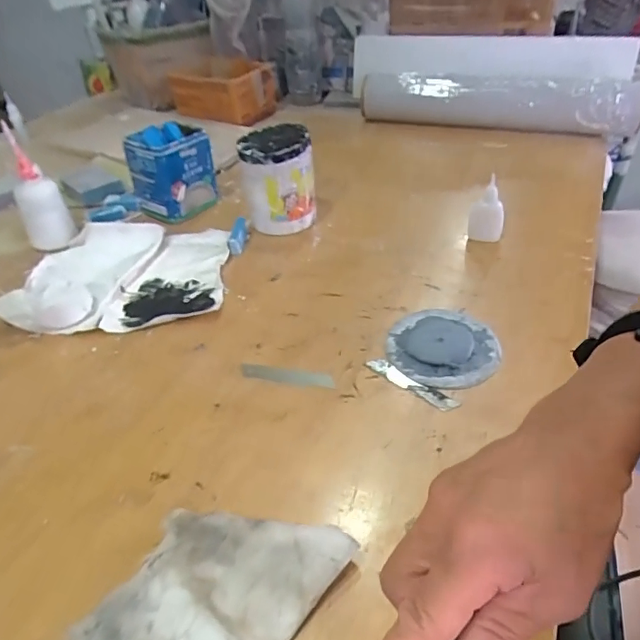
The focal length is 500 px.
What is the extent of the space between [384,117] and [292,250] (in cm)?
50.1

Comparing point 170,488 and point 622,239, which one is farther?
point 622,239

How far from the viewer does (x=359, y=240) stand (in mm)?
675

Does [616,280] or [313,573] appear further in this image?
[616,280]

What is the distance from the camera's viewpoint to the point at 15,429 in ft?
1.549

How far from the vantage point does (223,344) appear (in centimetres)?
54.7

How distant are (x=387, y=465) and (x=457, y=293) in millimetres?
244

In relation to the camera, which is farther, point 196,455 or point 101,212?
point 101,212

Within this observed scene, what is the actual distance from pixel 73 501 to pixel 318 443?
0.684ft

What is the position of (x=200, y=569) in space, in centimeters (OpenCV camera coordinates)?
(-8.5, 17.9, 35.4)

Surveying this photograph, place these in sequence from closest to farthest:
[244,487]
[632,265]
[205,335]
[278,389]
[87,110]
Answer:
[244,487], [278,389], [205,335], [632,265], [87,110]

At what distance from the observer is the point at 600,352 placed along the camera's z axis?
26.7 cm

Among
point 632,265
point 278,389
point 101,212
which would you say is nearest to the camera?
point 278,389

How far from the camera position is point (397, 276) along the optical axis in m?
0.617

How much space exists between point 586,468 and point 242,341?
1.308 feet

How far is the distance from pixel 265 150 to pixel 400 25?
0.755 m

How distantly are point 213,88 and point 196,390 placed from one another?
746mm

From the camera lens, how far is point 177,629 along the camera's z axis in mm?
330

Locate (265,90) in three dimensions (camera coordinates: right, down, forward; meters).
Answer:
(-0.115, -0.483, 1.054)

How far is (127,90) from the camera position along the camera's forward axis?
115.0cm

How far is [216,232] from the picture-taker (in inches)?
28.20

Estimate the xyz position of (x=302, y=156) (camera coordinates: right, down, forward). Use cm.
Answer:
(-2.3, -21.8, 66.4)

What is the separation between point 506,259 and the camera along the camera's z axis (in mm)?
638
